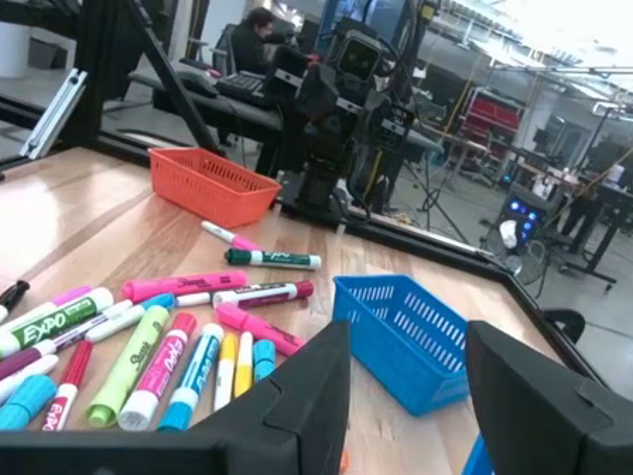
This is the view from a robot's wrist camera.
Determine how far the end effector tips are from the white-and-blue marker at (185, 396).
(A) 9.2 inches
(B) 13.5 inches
A
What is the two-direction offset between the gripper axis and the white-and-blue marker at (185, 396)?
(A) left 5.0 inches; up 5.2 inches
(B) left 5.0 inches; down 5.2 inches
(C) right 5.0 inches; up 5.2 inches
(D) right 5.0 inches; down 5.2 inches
B
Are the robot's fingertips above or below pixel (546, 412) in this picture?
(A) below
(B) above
B
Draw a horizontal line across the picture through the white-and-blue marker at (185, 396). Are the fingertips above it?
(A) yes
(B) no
A
